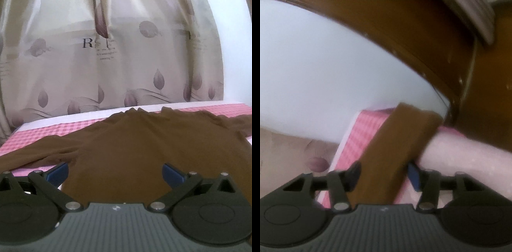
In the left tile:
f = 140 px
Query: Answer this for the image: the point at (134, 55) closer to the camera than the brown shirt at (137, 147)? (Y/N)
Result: N.
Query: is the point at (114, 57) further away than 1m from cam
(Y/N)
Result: N.
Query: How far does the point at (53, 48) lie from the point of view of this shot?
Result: Around 46.0cm.
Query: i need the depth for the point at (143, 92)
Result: Around 61.1cm.
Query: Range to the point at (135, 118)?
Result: Around 42.2cm.
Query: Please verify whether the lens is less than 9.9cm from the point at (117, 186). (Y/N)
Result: N.
